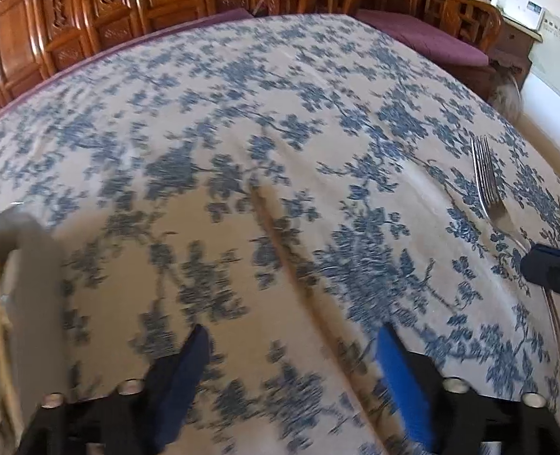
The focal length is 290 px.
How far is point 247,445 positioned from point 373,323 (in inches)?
3.87

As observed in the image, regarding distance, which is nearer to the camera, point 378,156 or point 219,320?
point 219,320

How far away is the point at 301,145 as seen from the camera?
248mm

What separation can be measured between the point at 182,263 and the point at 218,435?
108 millimetres

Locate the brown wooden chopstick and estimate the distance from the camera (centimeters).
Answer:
[328, 338], 15.2 centimeters

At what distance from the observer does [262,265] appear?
0.181m

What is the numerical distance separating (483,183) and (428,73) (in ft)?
1.048

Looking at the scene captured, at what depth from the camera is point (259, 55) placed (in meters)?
0.379

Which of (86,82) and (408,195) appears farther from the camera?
(86,82)

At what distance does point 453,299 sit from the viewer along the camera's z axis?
0.163 m

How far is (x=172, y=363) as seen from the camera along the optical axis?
8.4 centimetres

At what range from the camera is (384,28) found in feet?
2.482

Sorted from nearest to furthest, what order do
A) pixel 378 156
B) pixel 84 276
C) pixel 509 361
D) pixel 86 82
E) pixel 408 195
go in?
pixel 509 361 < pixel 84 276 < pixel 408 195 < pixel 378 156 < pixel 86 82

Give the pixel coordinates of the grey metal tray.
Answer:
(32, 253)

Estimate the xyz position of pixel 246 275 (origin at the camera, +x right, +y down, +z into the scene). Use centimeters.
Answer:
(-2.1, 2.9, 17.7)

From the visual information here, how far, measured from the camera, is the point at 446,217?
20.1 cm

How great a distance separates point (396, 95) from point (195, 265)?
298 millimetres

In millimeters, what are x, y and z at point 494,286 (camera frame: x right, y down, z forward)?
(153, 39, 165)

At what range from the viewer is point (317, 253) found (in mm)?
185
